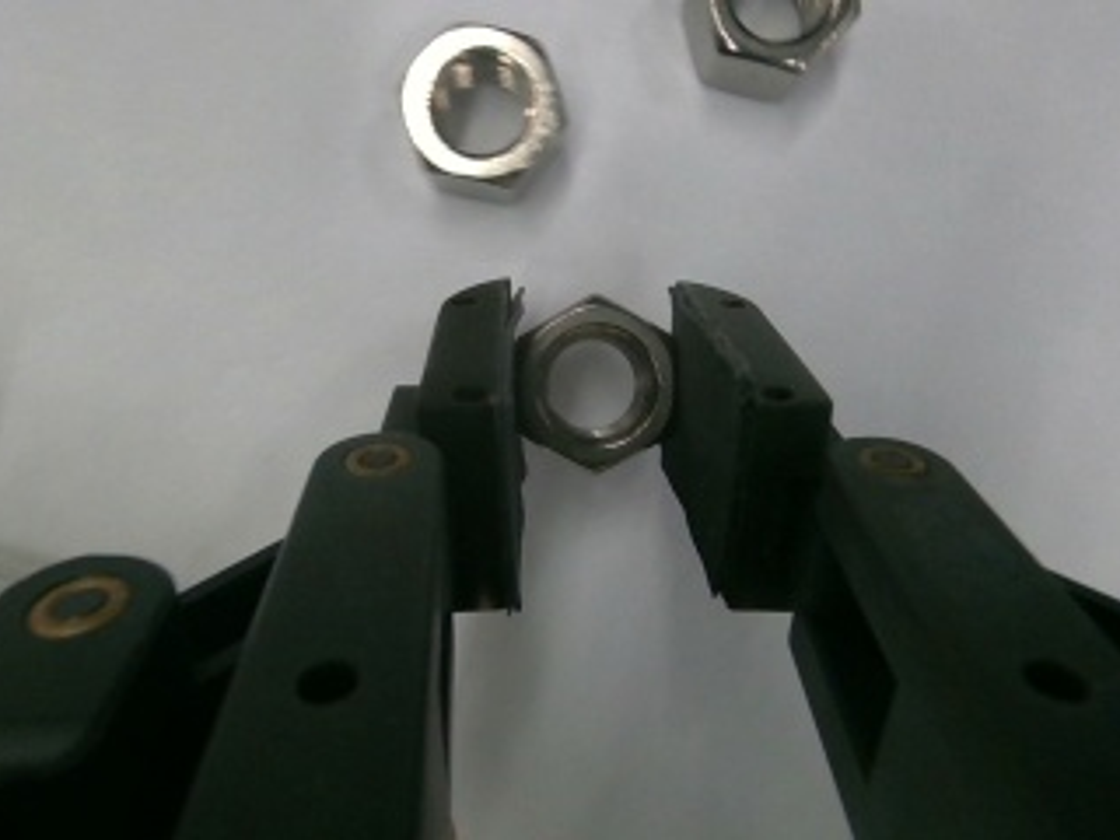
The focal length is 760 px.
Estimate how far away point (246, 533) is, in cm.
11.6
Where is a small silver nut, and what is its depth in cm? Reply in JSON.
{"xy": [474, 57], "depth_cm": 10.4}
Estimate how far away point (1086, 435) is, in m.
0.118
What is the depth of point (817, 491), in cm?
8.2
